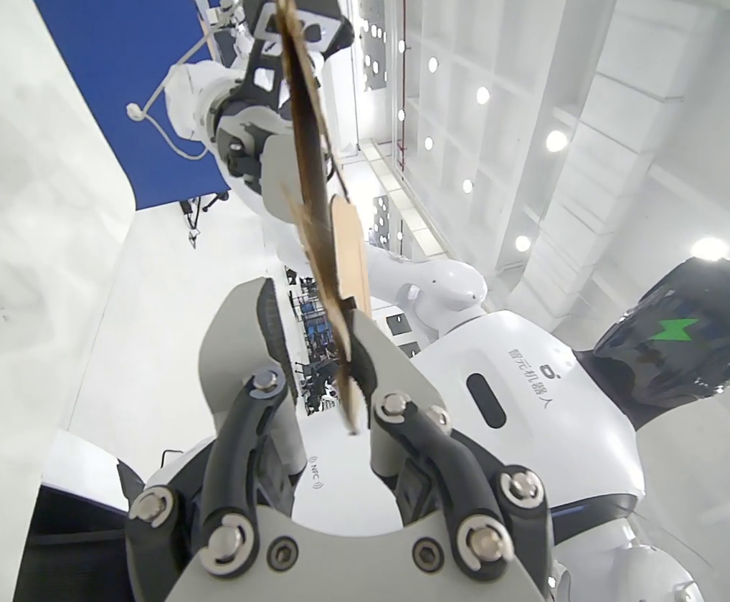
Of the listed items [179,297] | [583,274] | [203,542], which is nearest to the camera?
[203,542]

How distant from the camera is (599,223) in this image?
3356 mm

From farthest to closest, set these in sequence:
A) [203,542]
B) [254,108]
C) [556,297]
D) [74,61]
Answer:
[556,297] → [74,61] → [254,108] → [203,542]

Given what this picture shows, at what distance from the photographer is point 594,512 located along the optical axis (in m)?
0.34

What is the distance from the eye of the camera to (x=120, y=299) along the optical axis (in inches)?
64.25

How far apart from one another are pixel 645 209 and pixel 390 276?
143.21 inches

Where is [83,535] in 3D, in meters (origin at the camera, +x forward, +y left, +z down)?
(0.620, 0.571, 0.474)

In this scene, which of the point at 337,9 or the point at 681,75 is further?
the point at 681,75

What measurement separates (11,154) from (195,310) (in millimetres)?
2450

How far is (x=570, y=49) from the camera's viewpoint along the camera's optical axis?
327.3cm

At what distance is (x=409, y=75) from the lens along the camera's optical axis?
6256 millimetres

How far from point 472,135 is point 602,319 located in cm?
316.2

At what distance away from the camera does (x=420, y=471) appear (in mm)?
77

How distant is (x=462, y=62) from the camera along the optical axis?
15.458 ft

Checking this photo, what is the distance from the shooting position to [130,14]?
811 mm

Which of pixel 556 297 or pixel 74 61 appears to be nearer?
pixel 74 61

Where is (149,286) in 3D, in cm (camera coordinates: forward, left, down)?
(195.1, 126.0, -8.8)

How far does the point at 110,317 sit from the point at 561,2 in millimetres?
4372

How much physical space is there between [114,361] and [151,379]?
304 millimetres

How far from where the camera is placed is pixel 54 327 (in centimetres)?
32.9

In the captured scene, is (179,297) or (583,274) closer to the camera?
(179,297)

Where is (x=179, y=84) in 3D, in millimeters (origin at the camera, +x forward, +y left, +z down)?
(345, 190, -223)

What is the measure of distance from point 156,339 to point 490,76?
4.79 metres
